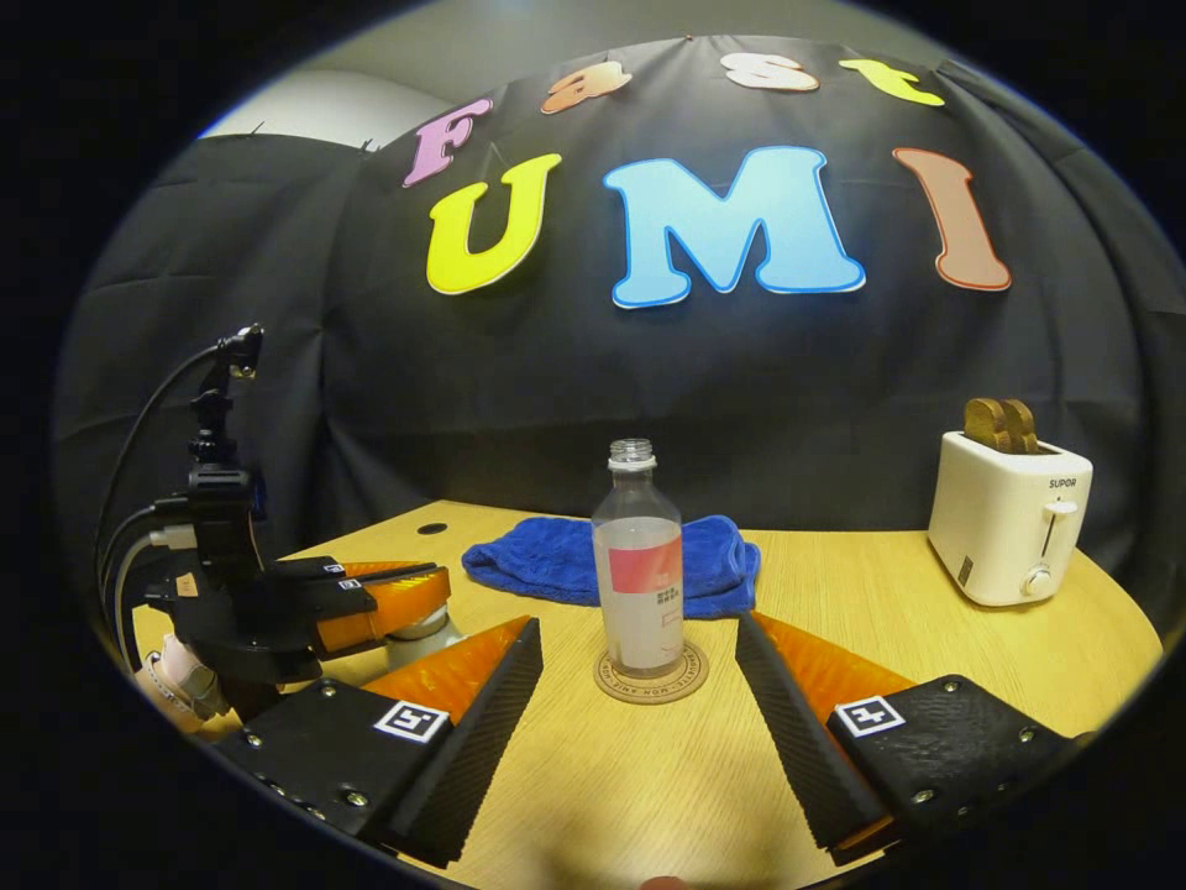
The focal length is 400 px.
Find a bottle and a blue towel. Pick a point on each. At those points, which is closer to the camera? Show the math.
Bottle: pixel (635, 517), depth ≈ 24.5 cm
Blue towel: pixel (536, 560), depth ≈ 46.1 cm
Compare the depths: 24.5 < 46.1
Closer to the camera: bottle
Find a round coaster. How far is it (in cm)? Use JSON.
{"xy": [646, 690], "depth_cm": 25.4}
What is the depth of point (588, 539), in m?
0.484
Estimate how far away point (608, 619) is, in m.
0.266
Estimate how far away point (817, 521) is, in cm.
54.4
